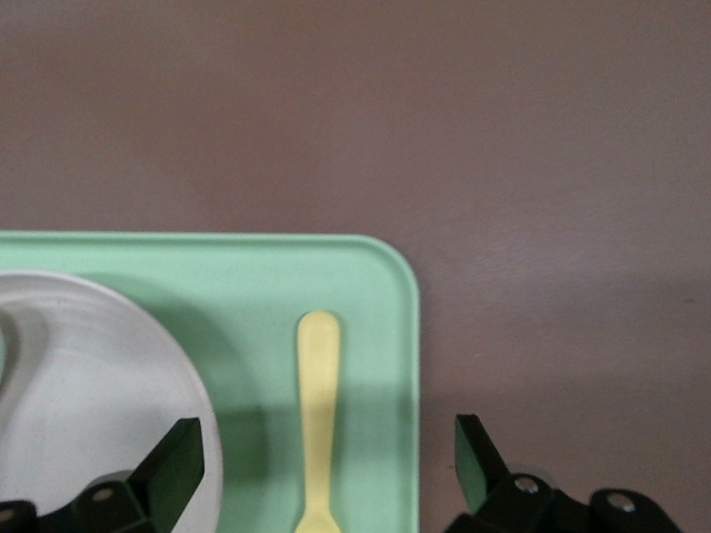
Estimate the real-world distance between the surface at column 621, row 120 and the fork at column 317, row 416. (in inches) Round it. Use a full sentence.
The straight-line distance between the surface at column 621, row 120 and the fork at column 317, row 416 is 10 inches.

What's the spatial distance between the surface at column 21, row 504 and the surface at column 232, row 472 in inches? Round it. Use a full sentence.
The Euclidean distance from the surface at column 21, row 504 to the surface at column 232, row 472 measures 5 inches.

Looking at this photo, what's the depth of the fork at column 317, row 416 in inches? Round it. Use a full sentence.
The distance between the lens and the fork at column 317, row 416 is 9 inches.

